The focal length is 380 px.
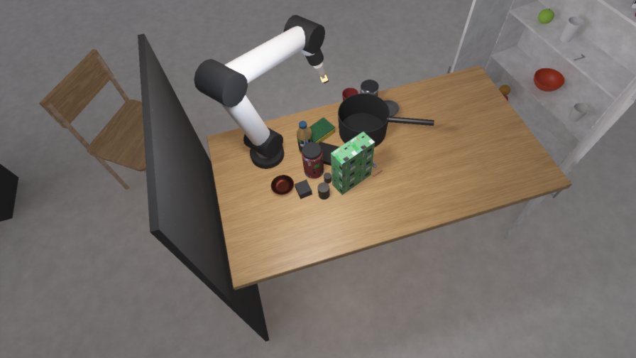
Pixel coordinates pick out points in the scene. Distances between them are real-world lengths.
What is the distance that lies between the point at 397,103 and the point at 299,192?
0.588 m

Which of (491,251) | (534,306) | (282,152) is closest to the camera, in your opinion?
(282,152)

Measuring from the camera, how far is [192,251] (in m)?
1.028

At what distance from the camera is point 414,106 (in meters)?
1.630

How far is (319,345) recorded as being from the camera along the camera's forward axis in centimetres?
201.0

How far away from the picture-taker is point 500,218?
2.332 meters

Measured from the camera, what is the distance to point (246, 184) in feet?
4.820

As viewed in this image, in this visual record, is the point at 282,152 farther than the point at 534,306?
No

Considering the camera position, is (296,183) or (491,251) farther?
(491,251)

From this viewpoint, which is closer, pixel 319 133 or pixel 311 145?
pixel 311 145

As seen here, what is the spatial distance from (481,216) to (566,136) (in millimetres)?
651

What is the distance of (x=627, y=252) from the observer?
2179mm

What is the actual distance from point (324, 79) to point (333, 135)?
22.8 cm

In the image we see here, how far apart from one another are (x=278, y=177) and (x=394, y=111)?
0.575 metres

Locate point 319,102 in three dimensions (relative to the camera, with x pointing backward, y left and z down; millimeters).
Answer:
(-2916, -14, -585)

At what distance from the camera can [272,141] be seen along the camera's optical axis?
1.397 meters

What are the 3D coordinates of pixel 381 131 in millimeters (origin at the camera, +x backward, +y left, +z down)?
(-1457, -243, -183)

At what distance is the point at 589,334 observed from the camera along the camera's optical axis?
6.453 ft

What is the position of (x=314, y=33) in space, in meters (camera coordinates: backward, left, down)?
(-1.319, 0.011, -0.506)

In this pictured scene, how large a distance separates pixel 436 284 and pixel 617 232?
1.134 meters

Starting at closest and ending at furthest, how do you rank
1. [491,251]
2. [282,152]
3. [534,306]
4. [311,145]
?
[311,145], [282,152], [534,306], [491,251]

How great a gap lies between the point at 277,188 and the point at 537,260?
1653mm

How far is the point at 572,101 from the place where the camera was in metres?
2.022
